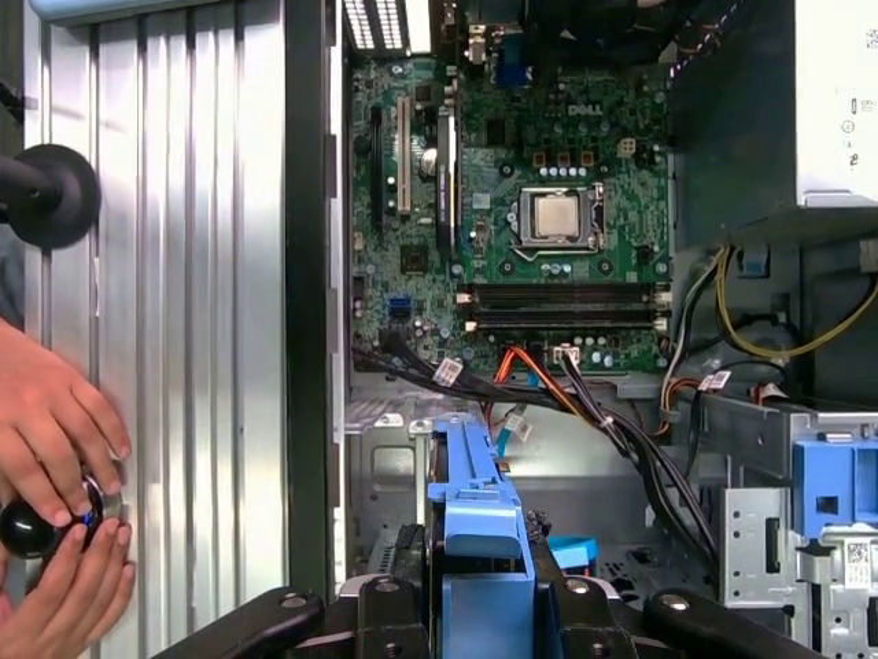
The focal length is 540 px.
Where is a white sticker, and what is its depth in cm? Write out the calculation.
Location: (855, 562)
Edge pixels: (857, 541), (857, 588)
Apparent span = 588 - 541 = 47 px
Physical span ≈ 2.4 cm
Depth = focal length * physical span / apparent span = 540 * 2.4 / 47 = 27.6 cm
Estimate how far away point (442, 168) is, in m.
0.347
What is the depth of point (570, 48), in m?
0.347
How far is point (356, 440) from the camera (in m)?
0.431
